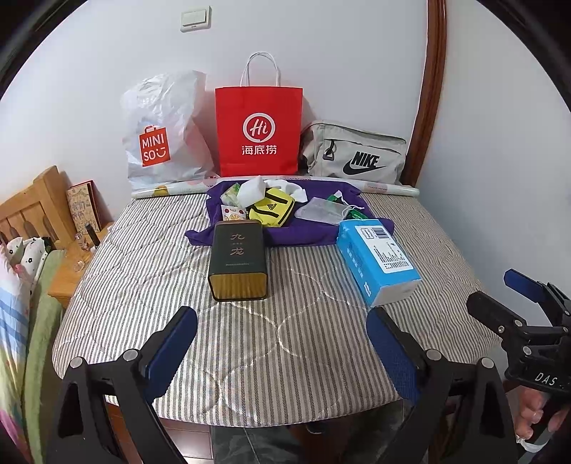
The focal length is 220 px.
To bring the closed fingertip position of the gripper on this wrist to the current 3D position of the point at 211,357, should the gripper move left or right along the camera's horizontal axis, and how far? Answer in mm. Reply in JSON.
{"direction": "left", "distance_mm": 91}

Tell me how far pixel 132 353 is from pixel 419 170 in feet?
3.16

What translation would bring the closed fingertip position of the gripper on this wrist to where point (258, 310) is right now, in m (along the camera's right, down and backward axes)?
(-0.033, 0.057, -0.176)

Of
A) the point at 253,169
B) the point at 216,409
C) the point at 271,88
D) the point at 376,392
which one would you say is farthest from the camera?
the point at 253,169

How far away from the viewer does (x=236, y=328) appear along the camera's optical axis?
28.3cm

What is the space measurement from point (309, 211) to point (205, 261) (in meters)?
0.25

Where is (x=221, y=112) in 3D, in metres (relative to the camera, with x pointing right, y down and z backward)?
(-0.158, -0.348, -0.476)

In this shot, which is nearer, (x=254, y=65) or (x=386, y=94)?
(x=254, y=65)

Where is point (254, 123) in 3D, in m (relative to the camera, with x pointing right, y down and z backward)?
(-0.073, -0.324, -0.507)

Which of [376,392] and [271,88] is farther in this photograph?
[271,88]

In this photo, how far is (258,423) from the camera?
191 millimetres

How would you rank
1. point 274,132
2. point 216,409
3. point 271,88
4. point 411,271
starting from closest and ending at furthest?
point 216,409 < point 411,271 < point 271,88 < point 274,132

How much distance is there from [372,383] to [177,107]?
2.189 ft

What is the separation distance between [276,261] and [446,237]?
487 mm

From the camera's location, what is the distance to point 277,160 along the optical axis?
588 millimetres

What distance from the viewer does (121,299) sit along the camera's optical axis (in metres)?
0.29

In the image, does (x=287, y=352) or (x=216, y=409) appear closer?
(x=216, y=409)

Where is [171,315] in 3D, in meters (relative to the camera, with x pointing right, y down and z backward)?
(-0.164, 0.101, -0.284)

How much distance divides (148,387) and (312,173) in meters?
0.65

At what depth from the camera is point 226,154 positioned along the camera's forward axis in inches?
22.05

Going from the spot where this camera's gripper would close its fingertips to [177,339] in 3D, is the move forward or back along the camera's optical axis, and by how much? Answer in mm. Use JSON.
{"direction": "back", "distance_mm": 47}

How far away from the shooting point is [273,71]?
495 mm

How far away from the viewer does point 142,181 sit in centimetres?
50.2

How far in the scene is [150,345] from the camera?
0.229ft

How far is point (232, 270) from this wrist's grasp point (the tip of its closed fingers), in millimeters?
161

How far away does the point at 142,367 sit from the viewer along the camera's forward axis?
59 mm

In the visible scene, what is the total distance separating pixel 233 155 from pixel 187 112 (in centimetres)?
18.2
